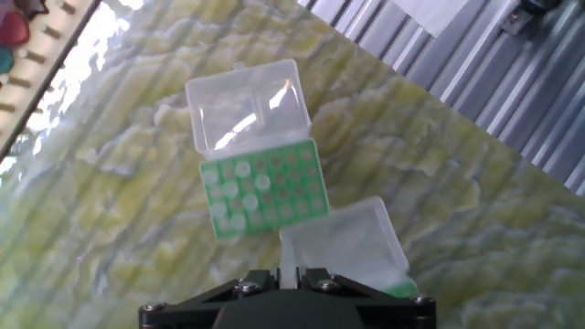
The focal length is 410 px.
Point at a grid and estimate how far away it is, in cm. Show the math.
Position in the image: (265, 185)
Opposite edges: (208, 202), (322, 178)
Apparent size = √((322 − 208)² + (202 − 178)²) = 116 px
Real size ≈ 12.0 cm
Depth = focal length × real size ÷ apparent size = 410 × 12.0 ÷ 116 = 42.4 cm
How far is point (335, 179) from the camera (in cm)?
56.8
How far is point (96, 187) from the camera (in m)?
0.555
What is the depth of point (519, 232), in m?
0.582
